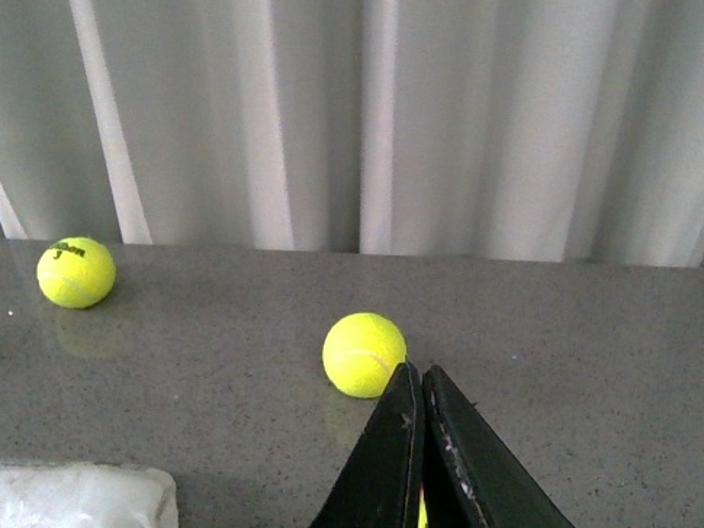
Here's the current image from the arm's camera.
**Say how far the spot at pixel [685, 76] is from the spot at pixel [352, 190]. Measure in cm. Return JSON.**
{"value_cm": 36.7}

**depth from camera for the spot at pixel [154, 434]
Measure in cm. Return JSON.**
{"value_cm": 44.5}

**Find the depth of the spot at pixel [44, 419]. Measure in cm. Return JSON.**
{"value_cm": 45.9}

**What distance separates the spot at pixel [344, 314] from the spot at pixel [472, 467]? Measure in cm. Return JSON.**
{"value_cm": 51.1}

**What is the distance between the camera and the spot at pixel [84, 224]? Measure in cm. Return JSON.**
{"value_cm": 72.9}

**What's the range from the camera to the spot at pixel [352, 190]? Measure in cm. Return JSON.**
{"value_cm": 67.9}

